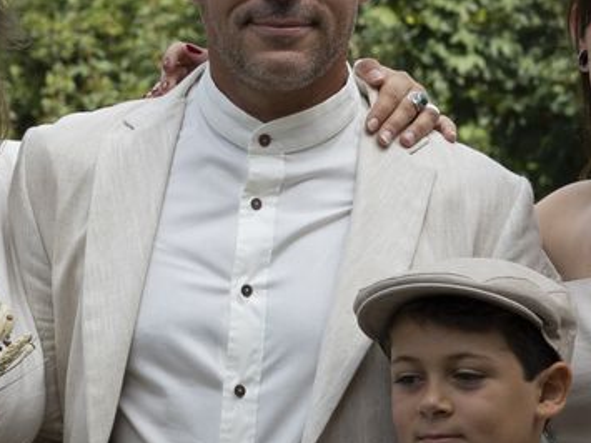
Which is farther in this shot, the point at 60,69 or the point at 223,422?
the point at 60,69

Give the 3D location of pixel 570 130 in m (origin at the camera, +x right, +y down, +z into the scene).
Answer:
(1.51, -0.50, 10.18)

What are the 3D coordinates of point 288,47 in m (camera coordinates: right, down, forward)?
(-0.02, -0.41, 4.33)

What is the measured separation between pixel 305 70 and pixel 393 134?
297mm

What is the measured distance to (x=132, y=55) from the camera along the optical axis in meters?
11.0

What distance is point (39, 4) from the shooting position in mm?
12619

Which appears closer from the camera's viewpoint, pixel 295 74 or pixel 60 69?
pixel 295 74

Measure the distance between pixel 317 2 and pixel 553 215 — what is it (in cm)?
100

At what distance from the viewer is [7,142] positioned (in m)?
4.95

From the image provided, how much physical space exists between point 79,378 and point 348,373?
0.64 metres

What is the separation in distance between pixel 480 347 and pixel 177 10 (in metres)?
7.32

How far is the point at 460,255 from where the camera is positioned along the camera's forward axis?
4334 mm

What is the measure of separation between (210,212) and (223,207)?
0.11 ft

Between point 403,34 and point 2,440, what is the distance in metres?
6.08

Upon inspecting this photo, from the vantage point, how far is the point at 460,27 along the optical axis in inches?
399

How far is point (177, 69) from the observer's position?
16.3 ft

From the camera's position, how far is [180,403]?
428cm

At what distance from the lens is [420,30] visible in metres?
10.2

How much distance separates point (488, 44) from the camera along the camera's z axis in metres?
10.2

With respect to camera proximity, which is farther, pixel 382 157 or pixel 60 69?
pixel 60 69

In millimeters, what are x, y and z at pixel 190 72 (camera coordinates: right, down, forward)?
(-281, -399, 4952)
